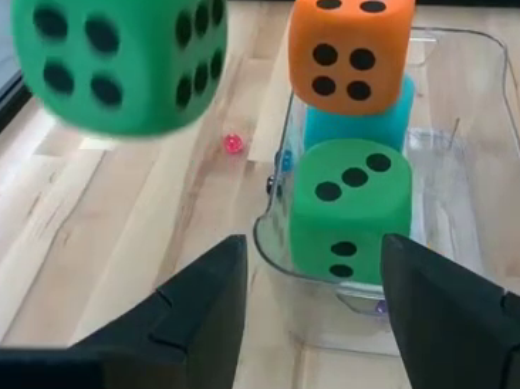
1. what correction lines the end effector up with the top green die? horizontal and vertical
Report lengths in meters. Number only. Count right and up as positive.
(-0.073, 0.051)
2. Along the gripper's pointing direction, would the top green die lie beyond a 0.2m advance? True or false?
False.
